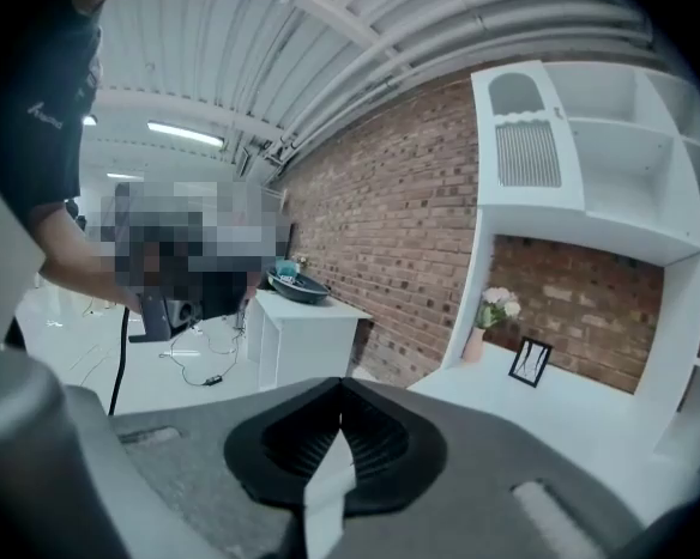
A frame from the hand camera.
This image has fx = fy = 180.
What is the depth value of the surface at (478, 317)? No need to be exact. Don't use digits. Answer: Six hundred twenty-seven millimetres.
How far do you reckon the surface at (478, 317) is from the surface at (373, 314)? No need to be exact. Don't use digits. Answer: Six hundred eighty-nine millimetres.
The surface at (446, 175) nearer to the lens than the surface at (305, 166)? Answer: Yes.
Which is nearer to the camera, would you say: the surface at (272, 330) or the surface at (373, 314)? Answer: The surface at (272, 330).
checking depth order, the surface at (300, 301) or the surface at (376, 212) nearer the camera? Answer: The surface at (300, 301).
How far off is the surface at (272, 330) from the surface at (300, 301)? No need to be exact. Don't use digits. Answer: Two hundred fifty-six millimetres.
